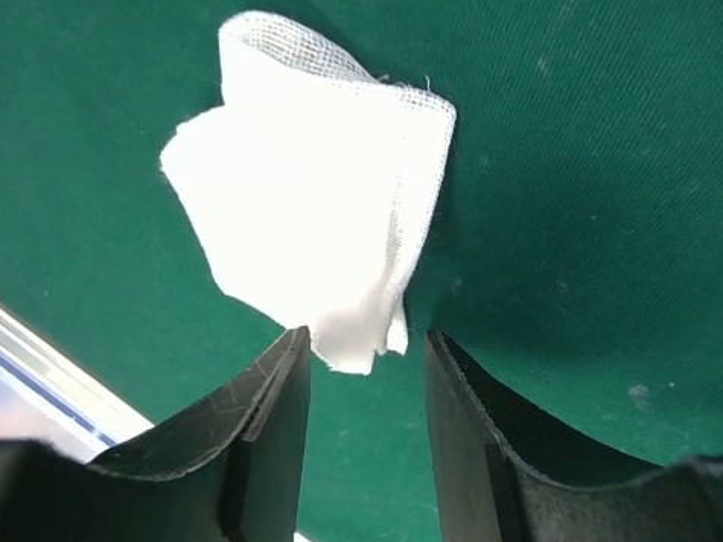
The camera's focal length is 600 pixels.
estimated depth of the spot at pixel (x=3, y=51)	0.159m
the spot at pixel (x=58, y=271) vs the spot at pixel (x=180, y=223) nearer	the spot at pixel (x=180, y=223)
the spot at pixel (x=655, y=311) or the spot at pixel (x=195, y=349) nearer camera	the spot at pixel (x=655, y=311)
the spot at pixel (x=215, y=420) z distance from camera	0.088m
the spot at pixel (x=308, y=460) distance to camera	0.243m
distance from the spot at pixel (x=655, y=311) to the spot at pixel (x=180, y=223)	0.126m
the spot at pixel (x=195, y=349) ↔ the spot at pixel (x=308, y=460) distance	0.065m
